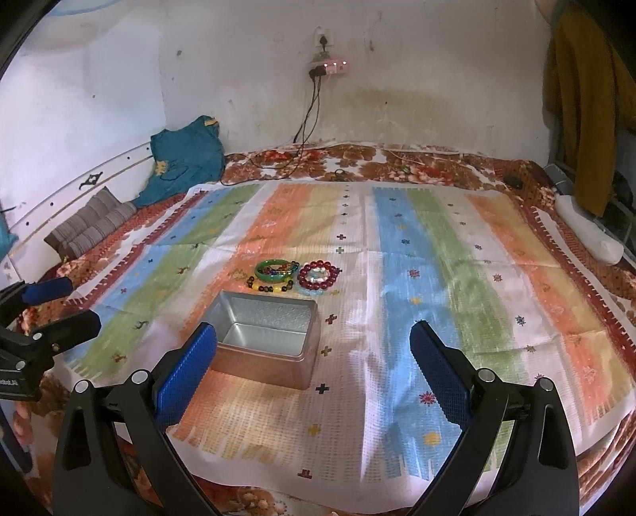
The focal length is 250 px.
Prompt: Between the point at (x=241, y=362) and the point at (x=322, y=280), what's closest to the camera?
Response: point at (x=241, y=362)

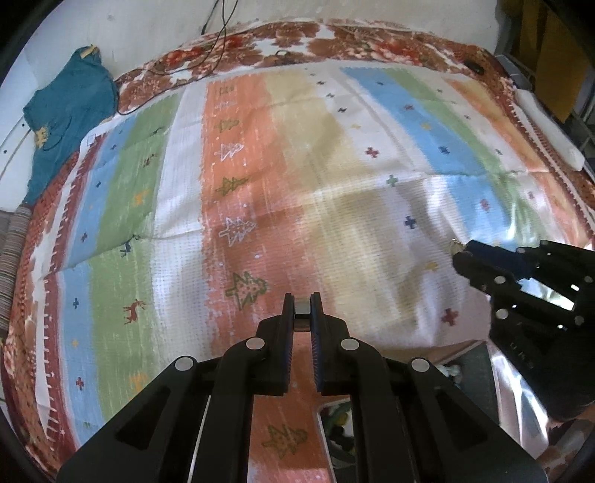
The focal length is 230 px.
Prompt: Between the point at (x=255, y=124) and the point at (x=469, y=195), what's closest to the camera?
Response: point at (x=469, y=195)

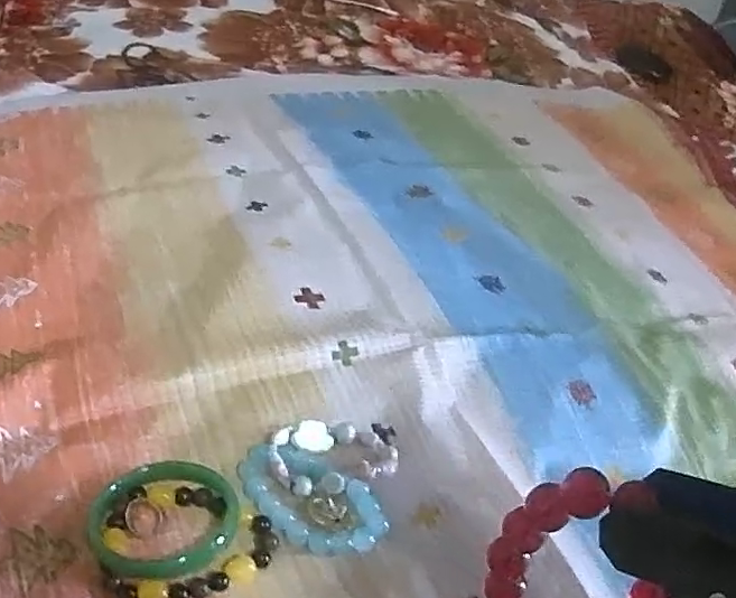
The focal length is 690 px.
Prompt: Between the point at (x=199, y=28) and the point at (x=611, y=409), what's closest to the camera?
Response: point at (x=611, y=409)

